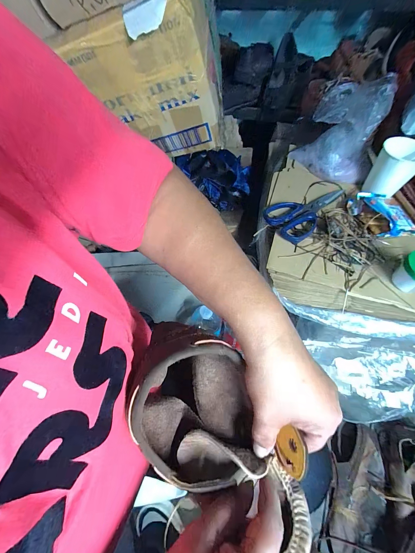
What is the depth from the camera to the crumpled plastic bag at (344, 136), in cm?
42.9
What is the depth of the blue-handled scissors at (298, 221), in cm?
42.2
